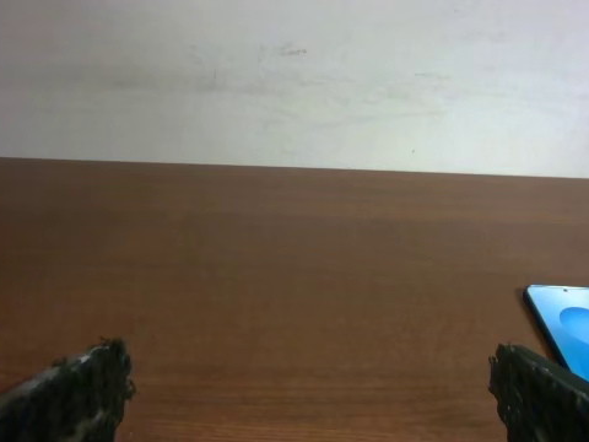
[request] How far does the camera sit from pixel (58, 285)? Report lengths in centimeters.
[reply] 38.7cm
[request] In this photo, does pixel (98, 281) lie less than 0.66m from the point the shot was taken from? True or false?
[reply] true
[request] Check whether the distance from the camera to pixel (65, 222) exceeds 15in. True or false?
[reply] true
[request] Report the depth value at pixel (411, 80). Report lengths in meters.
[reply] 0.550m
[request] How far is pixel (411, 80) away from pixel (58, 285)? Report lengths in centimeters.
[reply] 49.3cm
